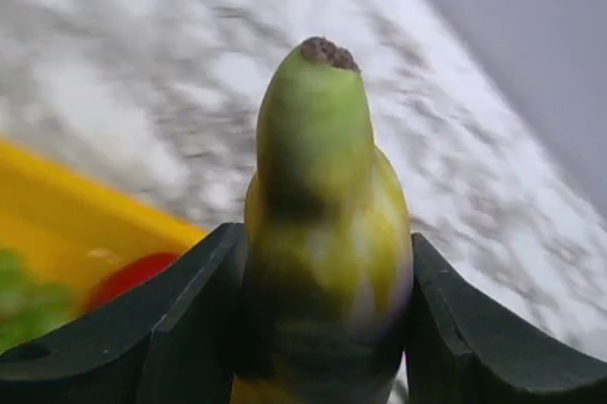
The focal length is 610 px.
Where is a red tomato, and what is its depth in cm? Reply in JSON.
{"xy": [132, 271], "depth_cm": 31.5}
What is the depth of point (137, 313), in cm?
9.0
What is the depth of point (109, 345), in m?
0.077
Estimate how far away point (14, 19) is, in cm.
35.7
